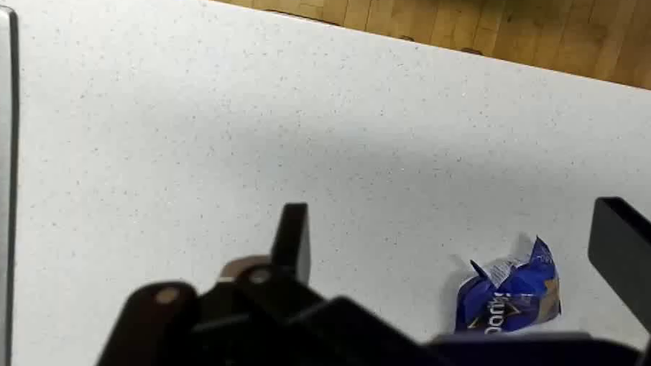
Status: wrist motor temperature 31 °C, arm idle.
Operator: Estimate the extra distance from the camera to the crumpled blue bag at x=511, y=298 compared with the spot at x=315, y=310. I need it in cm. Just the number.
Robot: 44
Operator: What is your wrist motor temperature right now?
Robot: 31 °C
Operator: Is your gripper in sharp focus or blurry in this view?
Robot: Somewhat blurry
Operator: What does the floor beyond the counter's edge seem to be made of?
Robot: Wood
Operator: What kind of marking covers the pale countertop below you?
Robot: Small scattered specks
